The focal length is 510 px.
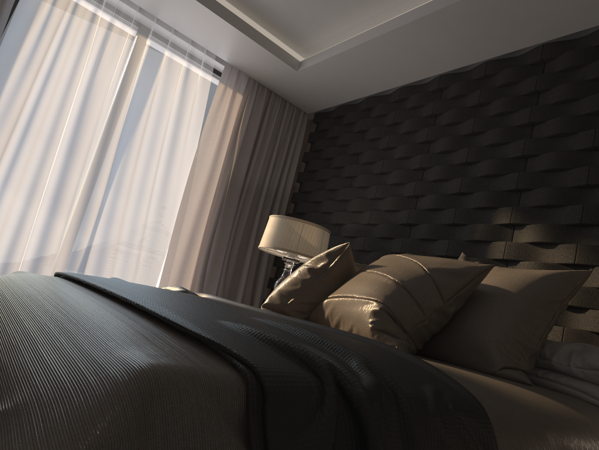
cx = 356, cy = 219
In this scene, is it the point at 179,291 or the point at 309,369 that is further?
the point at 179,291

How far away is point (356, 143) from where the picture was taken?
4170 millimetres

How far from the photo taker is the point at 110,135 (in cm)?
365

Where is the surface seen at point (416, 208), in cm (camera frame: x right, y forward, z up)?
(41, 345, 8)

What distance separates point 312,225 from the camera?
10.9 feet

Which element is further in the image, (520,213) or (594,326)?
(520,213)

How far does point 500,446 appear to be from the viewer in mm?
1076

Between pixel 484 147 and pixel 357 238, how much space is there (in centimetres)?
119

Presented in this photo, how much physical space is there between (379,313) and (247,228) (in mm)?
2970

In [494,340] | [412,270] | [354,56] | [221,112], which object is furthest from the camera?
[221,112]

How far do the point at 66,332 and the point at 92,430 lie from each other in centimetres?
34

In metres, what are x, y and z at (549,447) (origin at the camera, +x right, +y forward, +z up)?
(0.45, 1.19, -0.53)

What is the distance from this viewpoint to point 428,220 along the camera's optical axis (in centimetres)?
331

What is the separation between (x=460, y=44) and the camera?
3.22 meters

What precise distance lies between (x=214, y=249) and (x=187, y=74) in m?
1.42

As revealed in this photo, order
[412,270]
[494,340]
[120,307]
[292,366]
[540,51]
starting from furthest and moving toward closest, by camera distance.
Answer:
[540,51], [412,270], [494,340], [120,307], [292,366]

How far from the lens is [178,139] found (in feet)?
13.2

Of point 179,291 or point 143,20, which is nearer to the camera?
point 179,291

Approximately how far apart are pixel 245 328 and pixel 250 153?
3.63m

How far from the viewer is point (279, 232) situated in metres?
3.30

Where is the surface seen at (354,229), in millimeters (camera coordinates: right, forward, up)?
(-14, 3835, -75)

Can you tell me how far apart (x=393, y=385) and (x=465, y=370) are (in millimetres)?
736

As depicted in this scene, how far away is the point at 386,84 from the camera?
3.97 m
